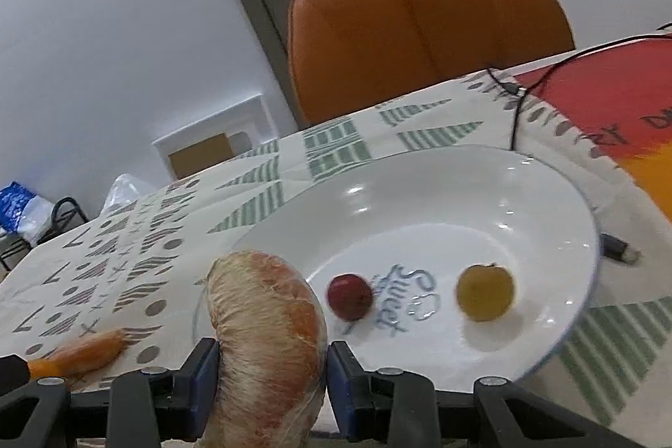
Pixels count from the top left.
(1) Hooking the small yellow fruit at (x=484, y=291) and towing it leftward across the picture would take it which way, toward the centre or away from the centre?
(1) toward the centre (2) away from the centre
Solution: 1
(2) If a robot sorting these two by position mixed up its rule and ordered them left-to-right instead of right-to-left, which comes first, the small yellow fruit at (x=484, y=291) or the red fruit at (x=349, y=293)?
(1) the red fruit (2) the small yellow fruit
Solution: 1
